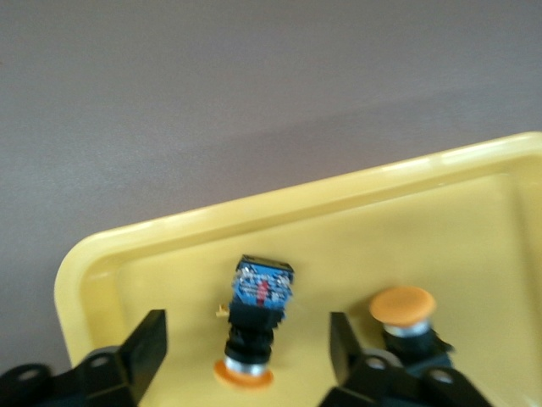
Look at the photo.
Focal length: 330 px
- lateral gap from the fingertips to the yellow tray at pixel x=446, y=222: 5 inches to the right
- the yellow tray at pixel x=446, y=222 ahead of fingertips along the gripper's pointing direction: 3 inches
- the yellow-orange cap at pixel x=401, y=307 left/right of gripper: right
